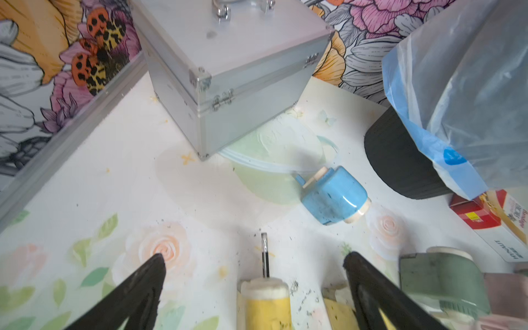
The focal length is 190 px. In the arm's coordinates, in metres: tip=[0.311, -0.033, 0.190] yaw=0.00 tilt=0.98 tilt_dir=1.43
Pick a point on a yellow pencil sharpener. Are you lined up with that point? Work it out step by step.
Yellow pencil sharpener: pixel (264, 305)
Going straight down, the gripper lands at: (229, 266)
Gap right in the image ≈ 0.028 m
Gap up in the image ≈ -0.031 m
Image right, in the arm's axes = (cos(yaw), sin(yaw)) = (cos(0.00), sin(0.00)) = (1.000, 0.000)
Image up, in the arm's axes = (-sin(yaw), cos(yaw)) = (0.000, 1.000)
Move = gap right × image right + gap up × image up = 0.028 × (1.000, 0.000) + (-0.031) × (0.000, 1.000) = (0.028, -0.031) m
Goal = tip + move = (0.311, -0.033) + (0.028, -0.031) = (0.339, -0.064) m
Distance to move = √(0.028² + (-0.031)²) = 0.042 m
Lined up (within 0.02 m)? 0.042 ≥ 0.02, so no
